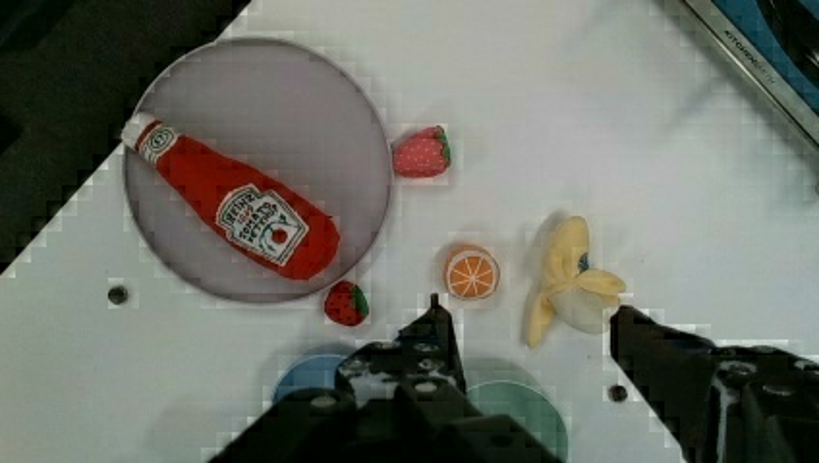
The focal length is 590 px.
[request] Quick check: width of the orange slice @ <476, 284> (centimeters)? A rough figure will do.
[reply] 5 cm
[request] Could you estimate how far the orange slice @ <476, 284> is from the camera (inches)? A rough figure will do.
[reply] 22 in
